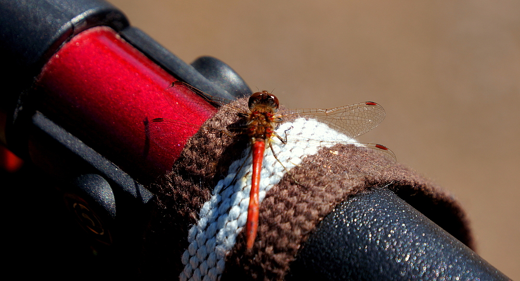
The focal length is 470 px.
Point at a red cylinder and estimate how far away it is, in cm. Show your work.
Pixel: (118, 101)
Opposite edges: (52, 56), (182, 146)
Apparent span = √((182 - 52)² + (146 - 56)²) = 158 px
Real span ≈ 3.5 cm
Depth = focal length · real span / apparent span = 470 · 3.5 / 158 = 10.4 cm
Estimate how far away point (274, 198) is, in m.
0.090
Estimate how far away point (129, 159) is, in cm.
10.2
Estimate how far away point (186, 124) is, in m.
0.103
